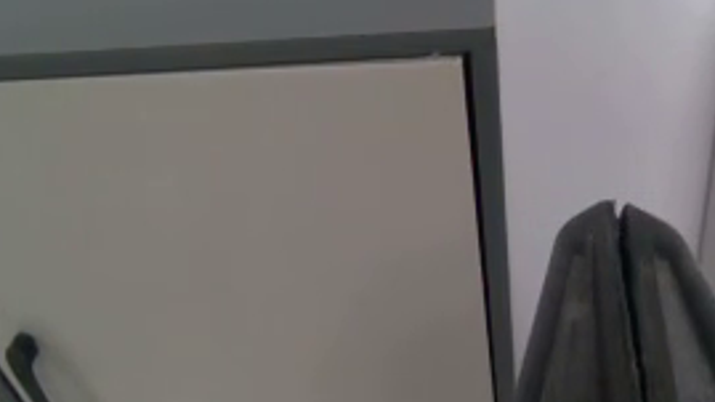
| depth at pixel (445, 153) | 37 cm |
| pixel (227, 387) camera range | 50 cm |
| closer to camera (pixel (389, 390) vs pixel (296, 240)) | pixel (296, 240) |
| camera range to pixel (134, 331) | 47 cm |
